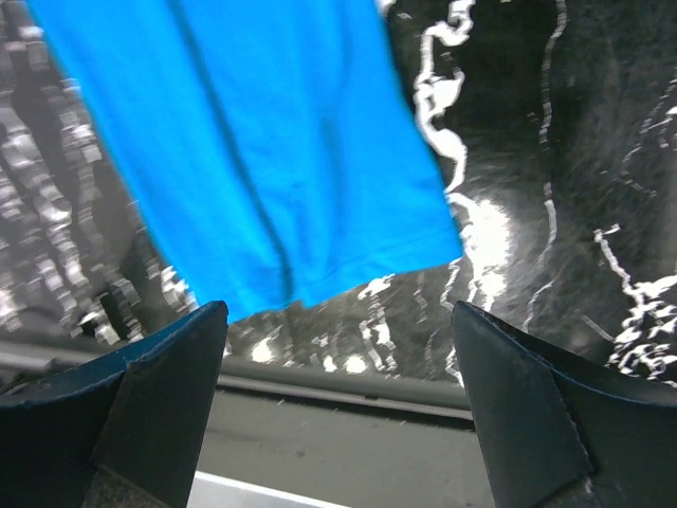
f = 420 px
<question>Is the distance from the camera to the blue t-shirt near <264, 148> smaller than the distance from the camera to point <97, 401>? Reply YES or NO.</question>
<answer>NO</answer>
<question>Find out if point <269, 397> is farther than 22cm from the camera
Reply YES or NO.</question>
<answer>YES</answer>
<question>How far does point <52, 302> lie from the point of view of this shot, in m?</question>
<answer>It's 0.409m away.</answer>
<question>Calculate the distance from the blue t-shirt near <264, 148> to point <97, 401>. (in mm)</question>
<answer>Looks like 214mm.</answer>
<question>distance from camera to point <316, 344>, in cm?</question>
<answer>About 32.5cm from the camera.</answer>
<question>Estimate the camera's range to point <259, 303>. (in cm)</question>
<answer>31.1cm from the camera.</answer>
